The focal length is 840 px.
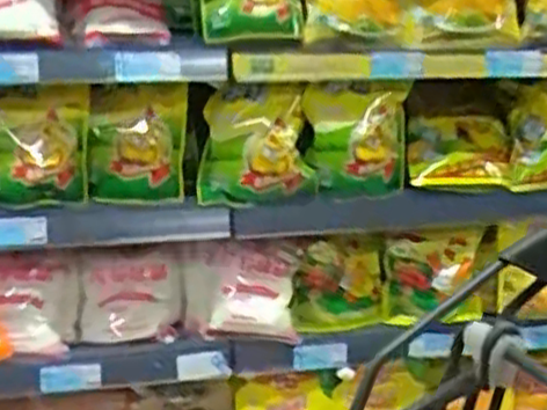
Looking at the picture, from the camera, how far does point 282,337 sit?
47.92 inches

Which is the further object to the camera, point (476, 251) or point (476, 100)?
point (476, 251)

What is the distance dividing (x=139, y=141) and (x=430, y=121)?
40.6 cm

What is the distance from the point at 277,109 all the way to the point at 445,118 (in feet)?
0.76

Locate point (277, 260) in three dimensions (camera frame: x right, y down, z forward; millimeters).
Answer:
(6, 79, 1218)

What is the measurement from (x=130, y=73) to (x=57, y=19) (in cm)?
12.3

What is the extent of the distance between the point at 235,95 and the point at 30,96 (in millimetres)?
266

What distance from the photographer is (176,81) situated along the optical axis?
1100 mm

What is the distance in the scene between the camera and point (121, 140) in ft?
3.73

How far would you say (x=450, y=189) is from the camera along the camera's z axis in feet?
3.67

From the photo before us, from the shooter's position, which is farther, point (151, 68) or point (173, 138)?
point (173, 138)

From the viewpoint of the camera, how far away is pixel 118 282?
4.044ft

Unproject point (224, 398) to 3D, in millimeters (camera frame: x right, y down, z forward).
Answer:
(-75, 295, 1291)

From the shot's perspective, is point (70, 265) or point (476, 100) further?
point (70, 265)

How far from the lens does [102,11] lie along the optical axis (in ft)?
3.58

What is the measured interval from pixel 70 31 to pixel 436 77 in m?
0.47

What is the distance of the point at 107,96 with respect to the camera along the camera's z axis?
3.686ft

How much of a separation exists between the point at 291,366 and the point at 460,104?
44.9 cm

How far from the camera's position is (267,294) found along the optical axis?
121.8 cm

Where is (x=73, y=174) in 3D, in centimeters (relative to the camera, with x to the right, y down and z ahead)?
(-26.5, -4.1, 113.2)

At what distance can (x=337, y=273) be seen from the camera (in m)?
1.25
